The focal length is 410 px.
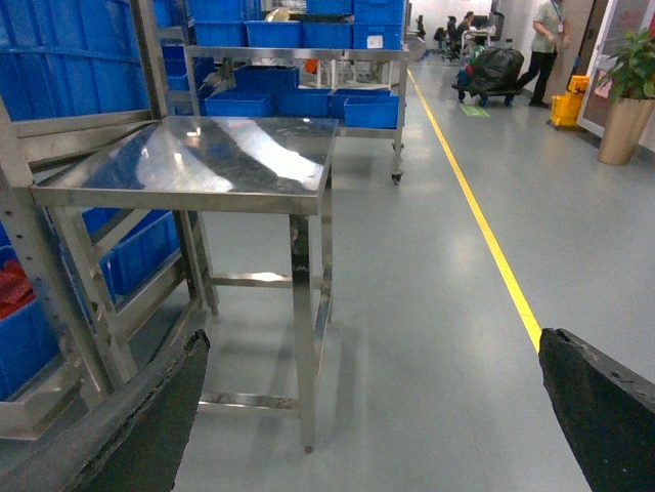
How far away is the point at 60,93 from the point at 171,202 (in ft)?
1.666

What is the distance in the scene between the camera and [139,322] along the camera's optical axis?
128.9cm

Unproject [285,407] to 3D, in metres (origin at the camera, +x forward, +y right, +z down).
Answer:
(1.055, -0.123, 0.393)

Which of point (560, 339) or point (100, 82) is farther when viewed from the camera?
point (100, 82)

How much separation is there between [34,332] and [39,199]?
35.0 centimetres

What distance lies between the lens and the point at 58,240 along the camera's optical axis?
0.851m

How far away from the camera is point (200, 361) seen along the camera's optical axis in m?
0.094

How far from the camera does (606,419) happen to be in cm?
8.0

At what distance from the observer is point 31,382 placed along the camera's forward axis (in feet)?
2.989

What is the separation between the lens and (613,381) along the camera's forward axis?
0.265 ft

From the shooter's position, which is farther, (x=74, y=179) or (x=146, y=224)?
(x=146, y=224)

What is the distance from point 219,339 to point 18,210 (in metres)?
0.911

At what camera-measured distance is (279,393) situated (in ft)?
4.367

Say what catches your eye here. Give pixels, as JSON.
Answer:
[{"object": "counter", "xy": [204, 154]}]

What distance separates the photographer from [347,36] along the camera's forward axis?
2.698 meters

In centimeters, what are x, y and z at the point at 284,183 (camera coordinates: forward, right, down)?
(78.9, -9.4, -13.5)

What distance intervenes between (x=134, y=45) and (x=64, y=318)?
83.8 centimetres

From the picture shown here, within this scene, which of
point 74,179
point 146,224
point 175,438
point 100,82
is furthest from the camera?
point 146,224
